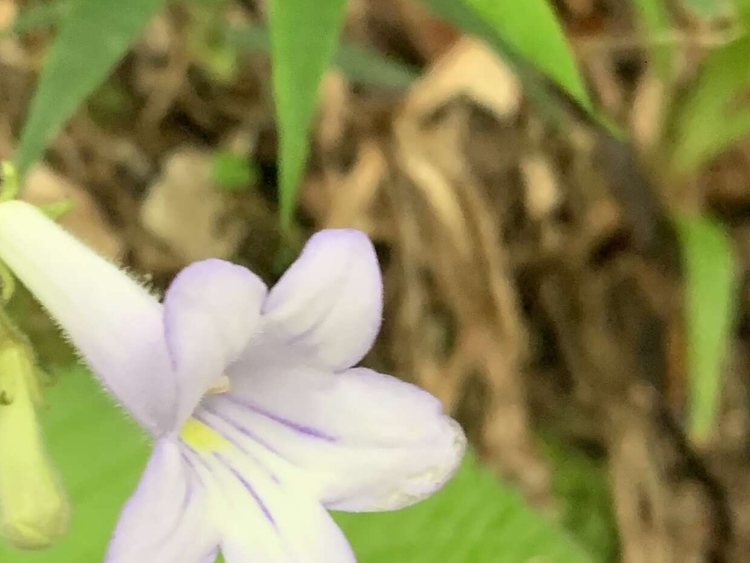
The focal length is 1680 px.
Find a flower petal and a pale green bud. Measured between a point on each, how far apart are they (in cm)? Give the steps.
Flower petal: pixel (342, 432), depth ≈ 13.0 cm
Pale green bud: pixel (22, 451), depth ≈ 13.1 cm
Difference across the image ≈ 2.5 cm
Depth difference = 13.1 − 13.0 = 0.1 cm
Total distance = √(difference across the image² + depth difference²) = √(2.5² + 0.1²) = 2.5 cm
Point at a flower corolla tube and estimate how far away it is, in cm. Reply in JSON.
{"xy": [246, 428], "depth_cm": 13.4}
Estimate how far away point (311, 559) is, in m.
0.13
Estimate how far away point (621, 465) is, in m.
0.23
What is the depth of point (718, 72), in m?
0.21
